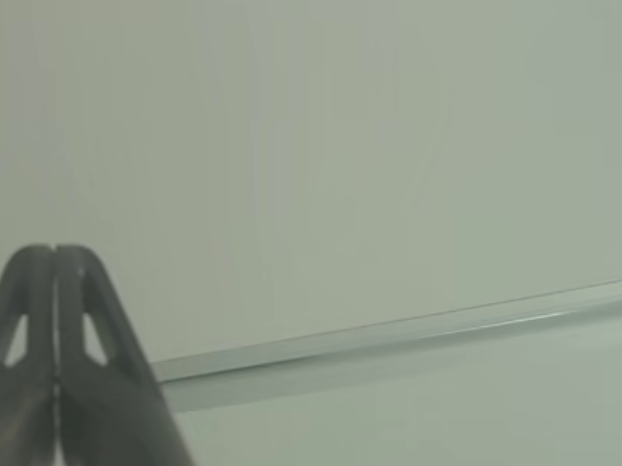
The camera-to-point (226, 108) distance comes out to 68.5 cm.
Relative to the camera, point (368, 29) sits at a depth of 69.1 cm.
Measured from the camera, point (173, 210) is 71.6 cm away.
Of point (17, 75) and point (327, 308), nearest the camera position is point (17, 75).
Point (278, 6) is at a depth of 65.5 cm.
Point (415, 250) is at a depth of 81.9 cm.
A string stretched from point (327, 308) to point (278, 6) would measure 31.8 cm.
